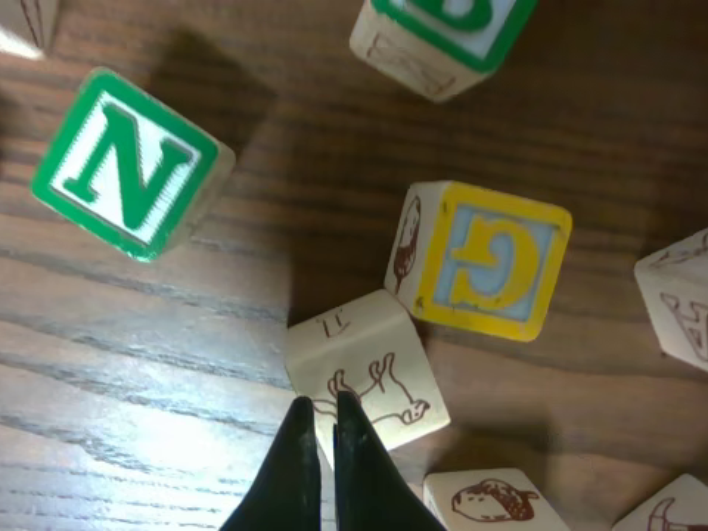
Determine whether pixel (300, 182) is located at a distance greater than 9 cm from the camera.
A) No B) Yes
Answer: B
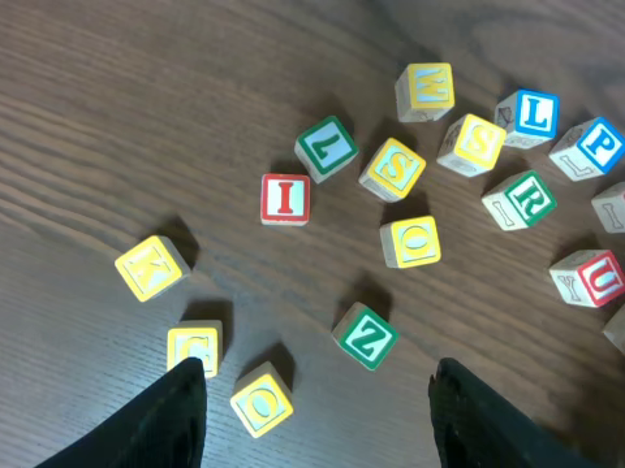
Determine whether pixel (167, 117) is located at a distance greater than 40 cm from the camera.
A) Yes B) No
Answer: B
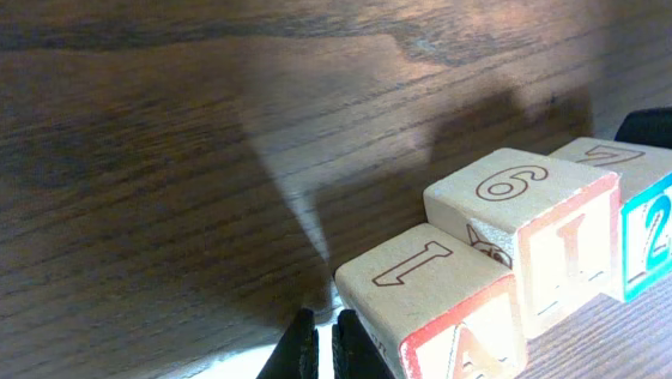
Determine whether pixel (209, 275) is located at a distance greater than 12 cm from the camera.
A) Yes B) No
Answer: B
